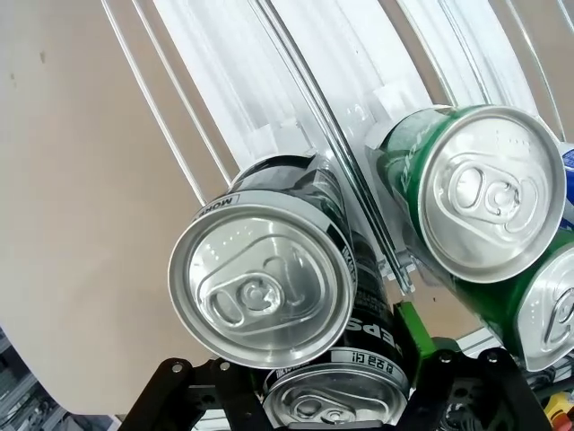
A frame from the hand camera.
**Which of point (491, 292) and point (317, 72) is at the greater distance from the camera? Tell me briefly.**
Point (317, 72), by depth.

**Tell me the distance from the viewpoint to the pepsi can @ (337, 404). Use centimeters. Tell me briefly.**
Maybe 9.5cm.

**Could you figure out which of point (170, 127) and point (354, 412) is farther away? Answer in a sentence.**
Point (170, 127) is the more distant one.

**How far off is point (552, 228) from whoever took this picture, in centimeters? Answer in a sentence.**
That's 7.6cm.

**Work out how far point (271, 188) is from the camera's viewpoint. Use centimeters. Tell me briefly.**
9.5cm.

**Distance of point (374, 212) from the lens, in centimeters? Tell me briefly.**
Estimated at 21.9cm.

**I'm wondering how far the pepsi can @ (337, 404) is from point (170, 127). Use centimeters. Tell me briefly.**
Roughly 21.3cm.

